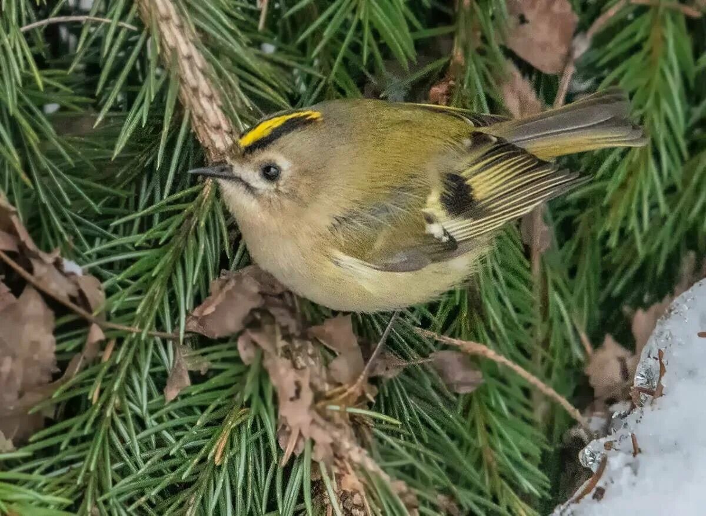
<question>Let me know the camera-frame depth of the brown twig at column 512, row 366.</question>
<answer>~0.174 metres.</answer>
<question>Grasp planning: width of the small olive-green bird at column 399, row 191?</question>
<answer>~0.041 metres.</answer>
